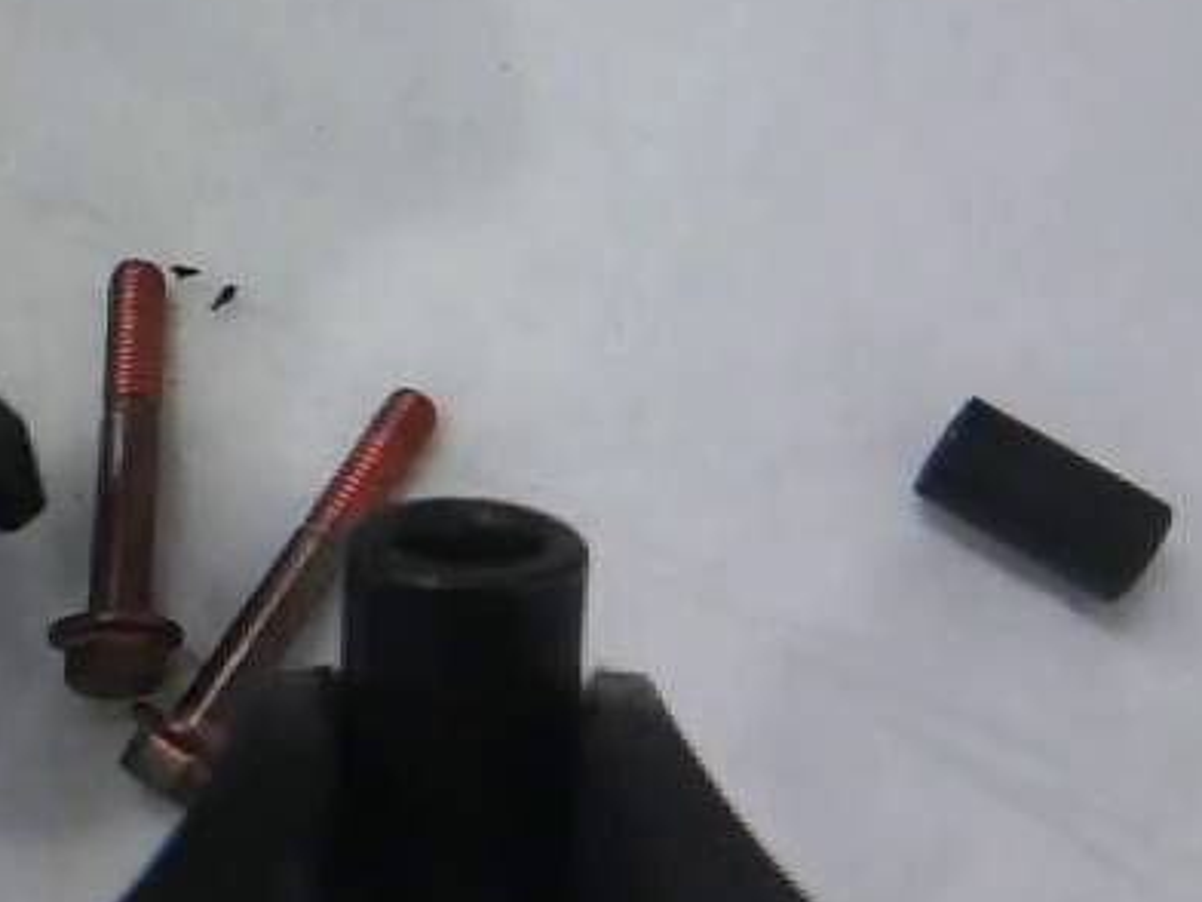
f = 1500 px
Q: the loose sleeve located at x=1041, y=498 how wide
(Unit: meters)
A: 0.02 meters
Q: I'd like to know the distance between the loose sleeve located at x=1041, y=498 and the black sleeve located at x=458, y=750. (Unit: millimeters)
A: 155 millimeters
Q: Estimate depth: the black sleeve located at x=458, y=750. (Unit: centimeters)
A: 11 centimeters
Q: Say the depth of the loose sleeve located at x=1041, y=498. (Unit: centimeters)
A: 23 centimeters
